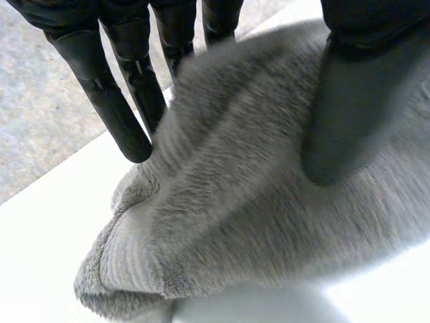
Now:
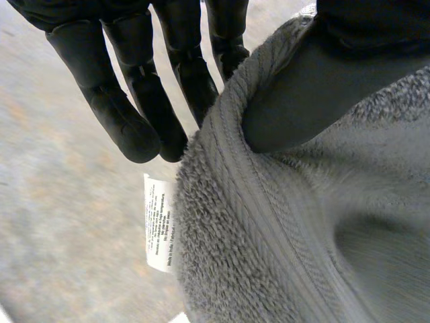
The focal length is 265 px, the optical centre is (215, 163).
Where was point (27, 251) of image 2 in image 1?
out of view
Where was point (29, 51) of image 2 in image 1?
out of view
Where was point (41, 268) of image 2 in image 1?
out of view
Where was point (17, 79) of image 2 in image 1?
out of view
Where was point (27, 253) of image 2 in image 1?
out of view
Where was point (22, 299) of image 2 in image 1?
out of view
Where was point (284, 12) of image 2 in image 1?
out of view
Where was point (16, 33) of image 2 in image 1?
out of view
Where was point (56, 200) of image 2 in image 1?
out of view
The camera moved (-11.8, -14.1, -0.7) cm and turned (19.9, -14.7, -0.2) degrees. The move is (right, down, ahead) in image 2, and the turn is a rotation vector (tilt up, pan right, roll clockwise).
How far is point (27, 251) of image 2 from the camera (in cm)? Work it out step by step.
Match in image 1: out of view, so can't triangulate
Depth by eye ≈ 55.2 cm
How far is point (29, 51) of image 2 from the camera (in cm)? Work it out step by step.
Match in image 1: out of view, so can't triangulate
Depth by eye ≈ 57.3 cm
